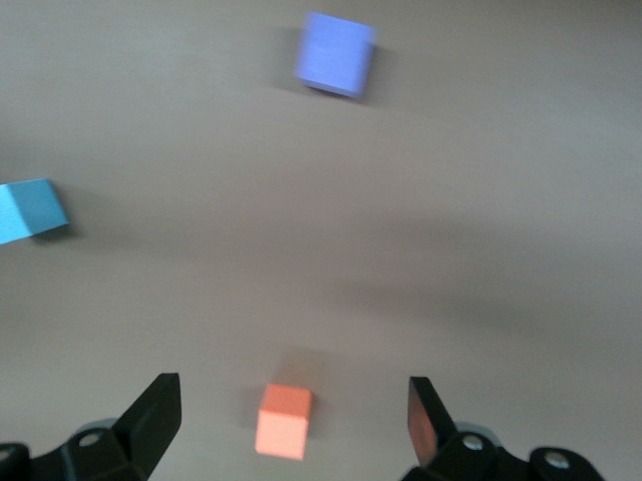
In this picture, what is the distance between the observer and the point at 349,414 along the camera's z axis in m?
0.55

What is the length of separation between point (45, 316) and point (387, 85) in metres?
0.54

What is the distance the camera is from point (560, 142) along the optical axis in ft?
1.45

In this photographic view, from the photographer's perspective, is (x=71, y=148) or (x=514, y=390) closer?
(x=71, y=148)

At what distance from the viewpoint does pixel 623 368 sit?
0.52 m

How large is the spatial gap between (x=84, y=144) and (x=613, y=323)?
0.70 metres

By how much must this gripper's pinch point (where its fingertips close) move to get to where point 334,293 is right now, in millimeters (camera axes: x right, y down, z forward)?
(25, 6, 337)

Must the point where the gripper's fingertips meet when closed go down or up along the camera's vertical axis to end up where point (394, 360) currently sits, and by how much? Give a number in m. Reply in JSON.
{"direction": "down", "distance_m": 0.100}

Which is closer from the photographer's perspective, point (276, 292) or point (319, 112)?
point (319, 112)

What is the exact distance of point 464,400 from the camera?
0.54m

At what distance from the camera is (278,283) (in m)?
0.50

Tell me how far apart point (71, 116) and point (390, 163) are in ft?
1.25

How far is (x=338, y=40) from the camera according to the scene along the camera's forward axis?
14.56 inches

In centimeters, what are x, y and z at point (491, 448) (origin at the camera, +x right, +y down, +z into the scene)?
(4.4, 5.5, 10.2)

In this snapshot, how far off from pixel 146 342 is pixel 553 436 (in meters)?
0.59

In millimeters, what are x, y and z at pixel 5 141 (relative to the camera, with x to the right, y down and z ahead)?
(-384, -121, 464)

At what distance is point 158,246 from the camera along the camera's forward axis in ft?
1.62

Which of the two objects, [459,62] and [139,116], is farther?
[139,116]

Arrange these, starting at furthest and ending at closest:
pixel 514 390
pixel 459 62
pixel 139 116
pixel 514 390, pixel 139 116, pixel 459 62

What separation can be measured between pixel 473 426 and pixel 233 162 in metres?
0.49

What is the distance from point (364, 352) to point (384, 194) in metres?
0.21

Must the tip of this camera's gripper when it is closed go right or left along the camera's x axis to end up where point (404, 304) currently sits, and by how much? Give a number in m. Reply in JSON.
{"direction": "right", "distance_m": 0.116}

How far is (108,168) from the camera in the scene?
18.44 inches

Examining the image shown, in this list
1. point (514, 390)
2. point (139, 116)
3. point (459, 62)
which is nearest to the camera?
point (459, 62)

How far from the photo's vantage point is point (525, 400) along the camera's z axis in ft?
1.75

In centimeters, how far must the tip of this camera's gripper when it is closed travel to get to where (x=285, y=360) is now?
38.3

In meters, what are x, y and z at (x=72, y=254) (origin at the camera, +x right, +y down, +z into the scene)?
(-0.326, 0.016, 0.500)
